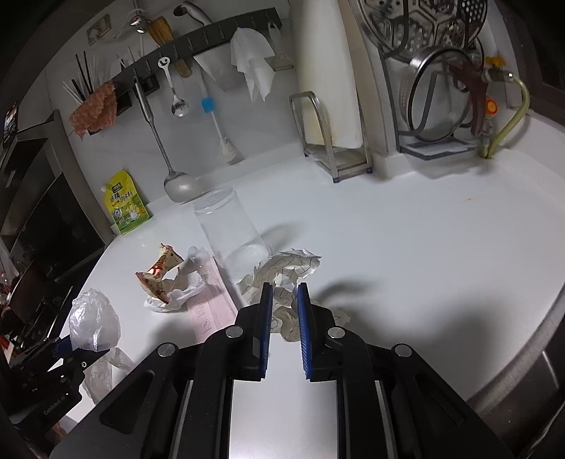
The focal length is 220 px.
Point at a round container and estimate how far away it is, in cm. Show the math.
Location: (238, 247)
Endpoints: (210, 244), (250, 220)
Apparent size = √((250 − 210)² + (244 − 220)²) = 47 px
Actual size ≈ 5.2 cm
Depth = focal length × actual size / apparent size = 220 × 5.2 / 47 = 24.3 cm
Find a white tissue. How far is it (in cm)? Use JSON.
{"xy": [250, 58], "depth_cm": 32.4}
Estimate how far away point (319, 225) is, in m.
0.289
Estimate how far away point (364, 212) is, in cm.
28.2
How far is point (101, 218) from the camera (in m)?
0.520
